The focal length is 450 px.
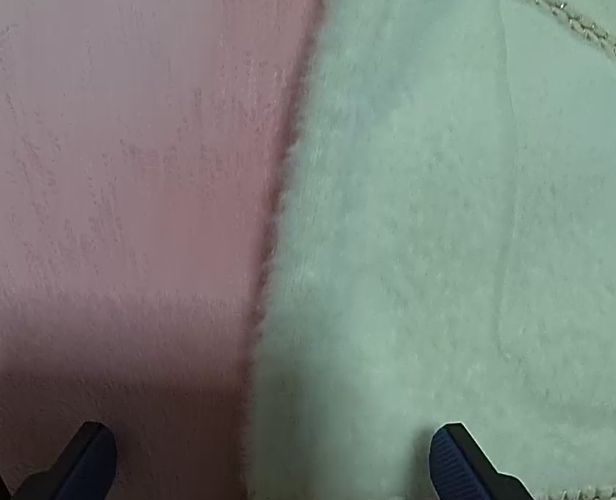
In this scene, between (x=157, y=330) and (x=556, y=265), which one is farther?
(x=556, y=265)

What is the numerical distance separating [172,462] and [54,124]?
0.119 meters

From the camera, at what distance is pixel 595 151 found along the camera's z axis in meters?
0.182

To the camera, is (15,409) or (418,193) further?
(418,193)

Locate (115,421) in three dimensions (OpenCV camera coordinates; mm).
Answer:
(-56, 49, 117)

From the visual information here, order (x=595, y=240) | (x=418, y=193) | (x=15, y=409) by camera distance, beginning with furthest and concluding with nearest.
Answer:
(x=595, y=240) > (x=418, y=193) > (x=15, y=409)

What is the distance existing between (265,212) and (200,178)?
0.078 feet

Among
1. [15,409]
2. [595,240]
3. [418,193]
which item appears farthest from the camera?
[595,240]

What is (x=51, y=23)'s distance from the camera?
14.5cm

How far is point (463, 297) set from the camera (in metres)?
0.144

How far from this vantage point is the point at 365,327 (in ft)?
0.431

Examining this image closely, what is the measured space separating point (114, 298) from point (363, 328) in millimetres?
75

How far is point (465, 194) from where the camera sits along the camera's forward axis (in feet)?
0.499

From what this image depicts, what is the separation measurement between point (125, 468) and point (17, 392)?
0.136ft

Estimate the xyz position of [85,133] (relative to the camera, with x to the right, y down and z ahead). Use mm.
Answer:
(-74, -42, 136)

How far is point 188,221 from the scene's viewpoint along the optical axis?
137mm

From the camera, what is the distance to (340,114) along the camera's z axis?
0.147 meters

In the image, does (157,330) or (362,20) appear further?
(362,20)

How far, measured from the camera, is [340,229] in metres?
0.136

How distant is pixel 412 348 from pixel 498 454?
5.2 cm

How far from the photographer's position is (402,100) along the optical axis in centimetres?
15.4

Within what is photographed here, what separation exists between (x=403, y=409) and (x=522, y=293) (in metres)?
0.065

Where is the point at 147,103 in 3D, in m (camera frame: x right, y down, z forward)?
(-0.054, -0.052, 0.144)
